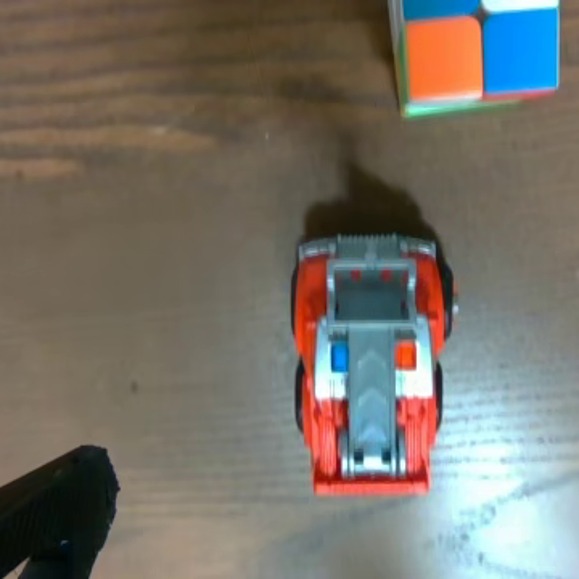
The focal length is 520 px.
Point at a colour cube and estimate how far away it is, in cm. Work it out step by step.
Pixel: (475, 47)
Opposite edges: (396, 58), (558, 58)
Apparent size = 558 - 396 = 162 px
Physical size ≈ 5.2 cm
Distance = focal length × physical size / apparent size = 520 × 5.2 / 162 = 16.7 cm
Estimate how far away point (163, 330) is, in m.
0.244
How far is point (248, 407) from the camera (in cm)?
25.3
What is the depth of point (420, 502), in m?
0.264
